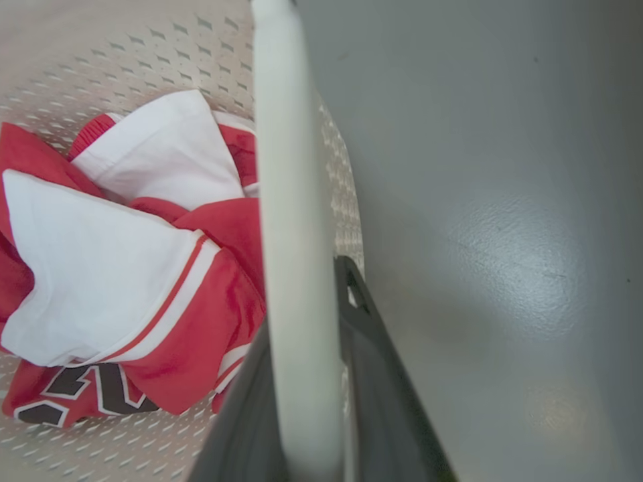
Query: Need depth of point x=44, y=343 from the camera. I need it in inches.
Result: About 7.7 inches
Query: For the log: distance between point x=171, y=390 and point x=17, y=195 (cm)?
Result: About 14.5 centimeters
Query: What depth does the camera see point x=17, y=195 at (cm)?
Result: About 17.5 centimeters
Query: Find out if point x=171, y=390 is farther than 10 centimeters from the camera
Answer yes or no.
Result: Yes
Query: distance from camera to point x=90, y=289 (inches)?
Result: About 7.4 inches
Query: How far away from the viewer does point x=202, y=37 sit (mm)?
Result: About 143 millimeters
